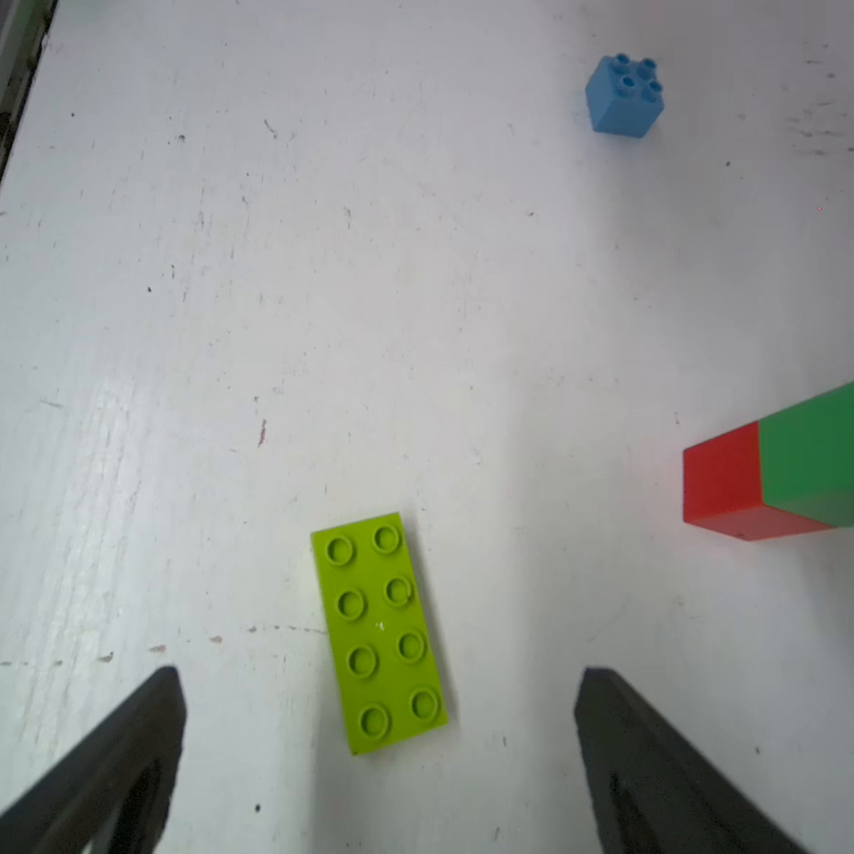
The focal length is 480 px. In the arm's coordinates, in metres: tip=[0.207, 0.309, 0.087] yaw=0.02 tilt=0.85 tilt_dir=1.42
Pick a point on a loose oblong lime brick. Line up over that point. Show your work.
Loose oblong lime brick: pixel (378, 628)
Going straight down, the gripper lands at: (342, 670)
Error right in the picture ≈ 0.012 m
Error up in the picture ≈ 0.012 m
Picture right, in the arm's axes = (cos(yaw), sin(yaw)) = (cos(0.02), sin(0.02)) = (1.000, 0.020)
Picture up, in the arm's axes = (-sin(yaw), cos(yaw)) = (-0.020, 1.000)
Move = error right × picture right + error up × picture up = 0.012 × (1.000, 0.020) + 0.012 × (-0.020, 1.000) = (0.012, 0.012) m
Target = tip + move = (0.207, 0.309) + (0.012, 0.012) = (0.219, 0.321) m
Distance to move = √(0.012² + 0.012²) = 0.017 m
Lined up already (within 0.02 m)? 0.017 < 0.02, so yes
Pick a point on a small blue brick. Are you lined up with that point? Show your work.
Small blue brick: pixel (624, 97)
Going straight down, the gripper lands at: (342, 670)
Error right in the picture ≈ 0.145 m
Error up in the picture ≈ 0.263 m
Picture right, in the arm's axes = (cos(yaw), sin(yaw)) = (cos(0.02), sin(0.02)) = (1.000, 0.020)
Picture up, in the arm's axes = (-sin(yaw), cos(yaw)) = (-0.020, 1.000)
Move = error right × picture right + error up × picture up = 0.145 × (1.000, 0.020) + 0.263 × (-0.020, 1.000) = (0.140, 0.266) m
Target = tip + move = (0.207, 0.309) + (0.140, 0.266) = (0.347, 0.575) m
Distance to move = √(0.140² + 0.266²) = 0.301 m
Lined up (within 0.02 m)? 0.301 ≥ 0.02, so no
